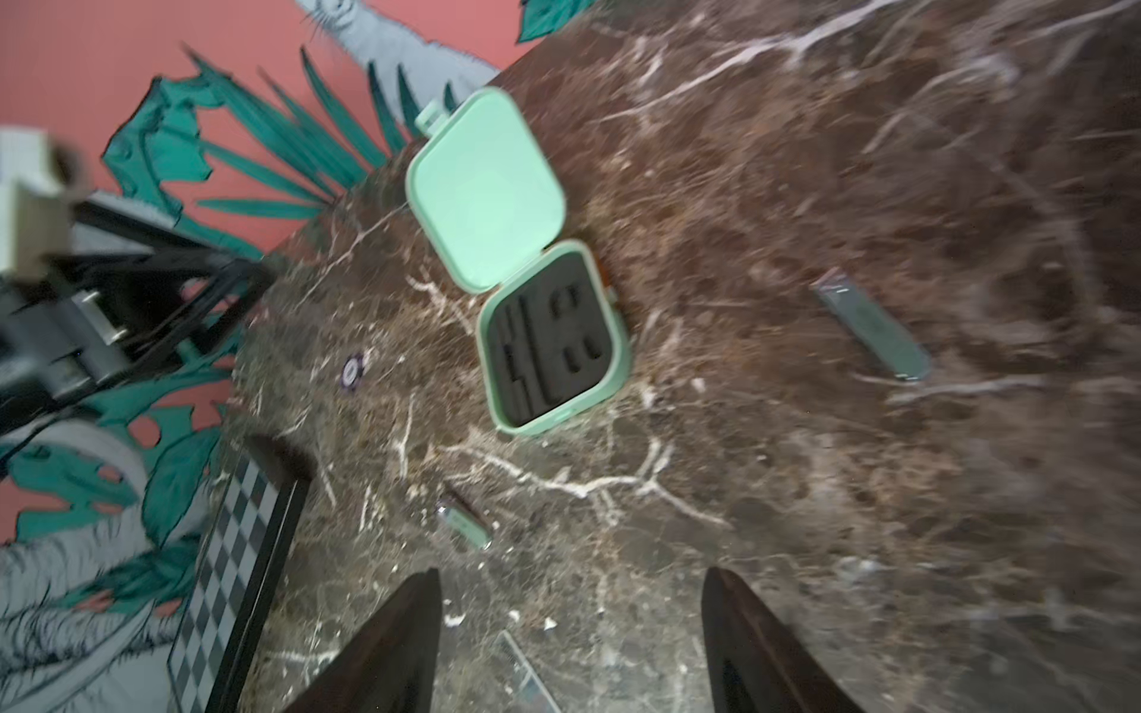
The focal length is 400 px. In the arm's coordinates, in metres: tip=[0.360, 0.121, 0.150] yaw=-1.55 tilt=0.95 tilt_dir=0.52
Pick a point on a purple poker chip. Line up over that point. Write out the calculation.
Purple poker chip: pixel (354, 367)
Going straight down, the gripper lands at: (719, 553)
Offset right in the picture ≈ -0.367 m
Offset up in the picture ≈ 0.159 m
Picture right, in the arm's axes = (cos(yaw), sin(yaw)) = (cos(-1.55), sin(-1.55)) = (0.021, -1.000)
Picture up, in the arm's axes = (-sin(yaw), cos(yaw)) = (1.000, 0.021)
Move = offset right × picture right + offset up × picture up = -0.367 × (0.021, -1.000) + 0.159 × (1.000, 0.021) = (0.151, 0.370) m
New position = tip + move = (0.360, 0.121) + (0.151, 0.370) = (0.511, 0.491) m
Length of the move = √(0.151² + 0.370²) = 0.400 m
Lined up before the move (within 0.02 m)? 0.400 ≥ 0.02, so no
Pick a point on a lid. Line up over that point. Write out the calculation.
Lid: pixel (485, 191)
Going straight down, the gripper lands at: (719, 553)
Offset right in the picture ≈ -0.119 m
Offset up in the picture ≈ 0.221 m
Picture right, in the arm's axes = (cos(yaw), sin(yaw)) = (cos(-1.55), sin(-1.55)) = (0.021, -1.000)
Picture up, in the arm's axes = (-sin(yaw), cos(yaw)) = (1.000, 0.021)
Move = offset right × picture right + offset up × picture up = -0.119 × (0.021, -1.000) + 0.221 × (1.000, 0.021) = (0.219, 0.124) m
New position = tip + move = (0.360, 0.121) + (0.219, 0.124) = (0.579, 0.245) m
Length of the move = √(0.219² + 0.124²) = 0.252 m
Lined up before the move (within 0.02 m)? 0.252 ≥ 0.02, so no
